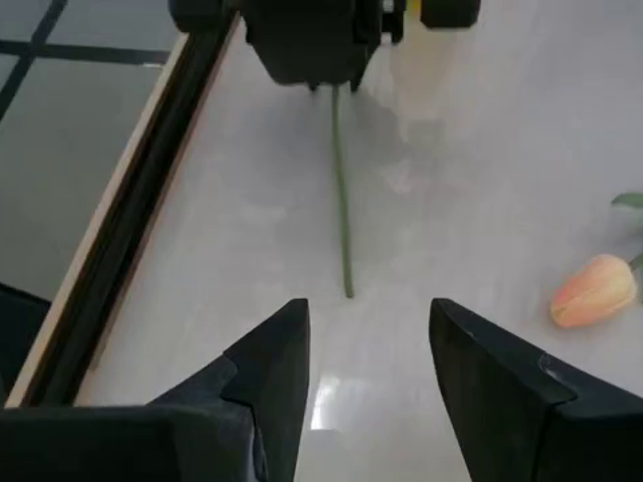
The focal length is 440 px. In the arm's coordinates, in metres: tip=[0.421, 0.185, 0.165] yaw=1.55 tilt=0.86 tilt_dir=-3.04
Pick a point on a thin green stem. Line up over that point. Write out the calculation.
Thin green stem: pixel (344, 200)
Where the gripper would land: (387, 410)
Error right in the picture ≈ -0.020 m
Error up in the picture ≈ 0.135 m
Picture right, in the arm's axes = (cos(yaw), sin(yaw)) = (cos(1.55), sin(1.55)) = (0.021, 1.000)
Picture up, in the arm's axes = (-sin(yaw), cos(yaw)) = (-1.000, 0.021)
Move = error right * picture right + error up * picture up = -0.020 * (0.021, 1.000) + 0.135 * (-1.000, 0.021) = (-0.135, -0.017) m
Goal = tip + move = (0.421, 0.185) + (-0.135, -0.017) = (0.286, 0.168) m
Length of the move = sqrt((-0.135)^2 + (-0.017)^2) = 0.136 m
Lined up already (within 0.02 m)? 0.136 >= 0.02, so no
